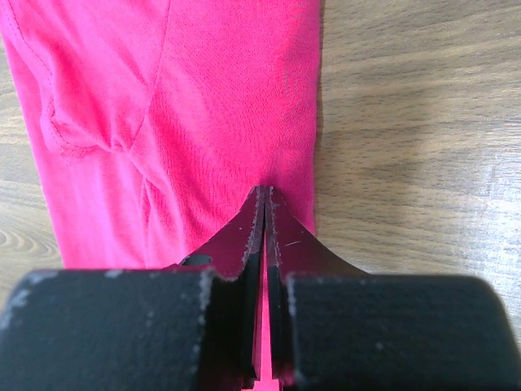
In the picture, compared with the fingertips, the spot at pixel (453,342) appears lower.
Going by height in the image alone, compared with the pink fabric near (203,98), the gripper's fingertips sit lower.
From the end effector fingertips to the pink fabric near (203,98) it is 6.1 centimetres.
